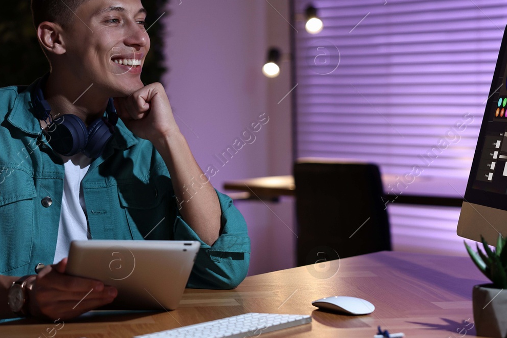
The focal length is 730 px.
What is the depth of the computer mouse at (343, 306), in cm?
130.2
